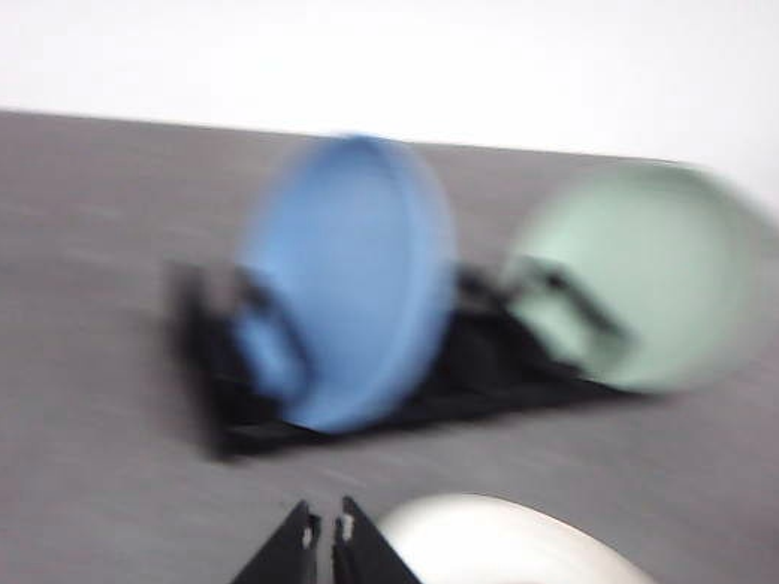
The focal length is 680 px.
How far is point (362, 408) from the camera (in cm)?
42.2
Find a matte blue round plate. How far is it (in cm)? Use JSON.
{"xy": [347, 253], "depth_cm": 48.8}
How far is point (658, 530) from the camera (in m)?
0.492
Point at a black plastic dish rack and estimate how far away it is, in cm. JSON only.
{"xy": [494, 369], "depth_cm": 55.2}
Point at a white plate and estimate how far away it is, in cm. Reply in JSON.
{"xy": [477, 551], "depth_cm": 42.8}
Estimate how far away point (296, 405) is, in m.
0.468
